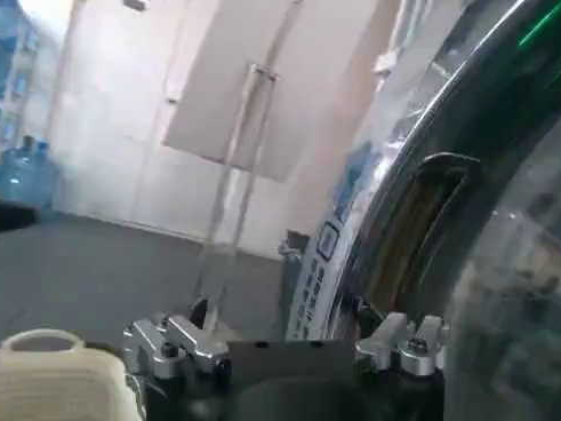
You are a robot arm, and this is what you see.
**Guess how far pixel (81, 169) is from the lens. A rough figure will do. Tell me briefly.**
The distance between the lens and pixel (81, 169) is 106 inches.

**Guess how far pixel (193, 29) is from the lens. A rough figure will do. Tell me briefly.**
The distance between the lens and pixel (193, 29) is 111 inches.

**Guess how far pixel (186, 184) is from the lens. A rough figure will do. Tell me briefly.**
The distance between the lens and pixel (186, 184) is 120 inches.

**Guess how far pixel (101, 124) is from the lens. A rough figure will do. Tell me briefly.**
The distance between the lens and pixel (101, 124) is 107 inches.

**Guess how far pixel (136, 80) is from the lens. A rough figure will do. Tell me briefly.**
The distance between the lens and pixel (136, 80) is 108 inches.

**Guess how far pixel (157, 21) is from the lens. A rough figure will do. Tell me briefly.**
The distance between the lens and pixel (157, 21) is 107 inches.

